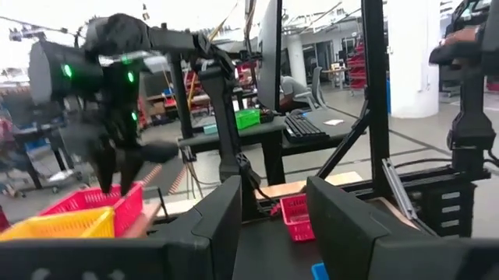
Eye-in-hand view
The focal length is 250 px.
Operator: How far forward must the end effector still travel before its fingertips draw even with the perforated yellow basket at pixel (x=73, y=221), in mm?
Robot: 237 millimetres.
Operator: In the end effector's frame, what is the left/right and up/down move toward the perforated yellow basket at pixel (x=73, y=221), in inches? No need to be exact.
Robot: 12 inches left / 8 inches down.
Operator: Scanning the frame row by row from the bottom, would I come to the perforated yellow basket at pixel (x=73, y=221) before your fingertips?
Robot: Yes.
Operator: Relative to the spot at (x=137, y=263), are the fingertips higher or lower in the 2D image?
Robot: Higher.
